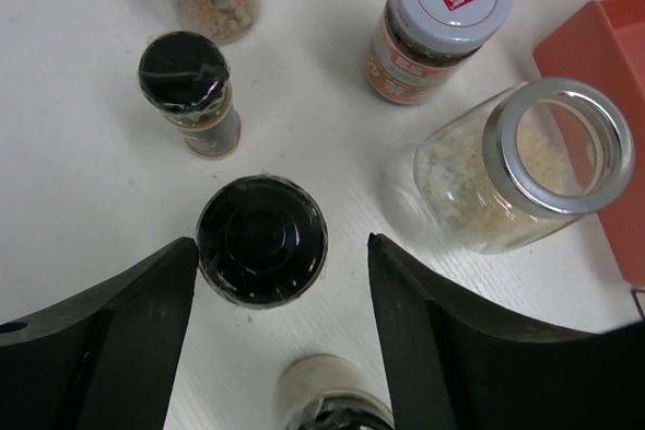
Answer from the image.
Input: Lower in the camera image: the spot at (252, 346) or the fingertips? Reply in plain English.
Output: The spot at (252, 346) is lower in the camera image.
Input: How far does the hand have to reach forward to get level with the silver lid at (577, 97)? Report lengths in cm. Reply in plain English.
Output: 8.5 cm.
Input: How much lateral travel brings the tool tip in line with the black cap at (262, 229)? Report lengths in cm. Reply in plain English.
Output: 0.8 cm left, roughly.
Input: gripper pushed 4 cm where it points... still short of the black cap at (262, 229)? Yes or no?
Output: no
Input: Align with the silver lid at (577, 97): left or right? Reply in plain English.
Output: Right, as far as I can tell.
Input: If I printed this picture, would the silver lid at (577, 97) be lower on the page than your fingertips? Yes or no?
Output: No.
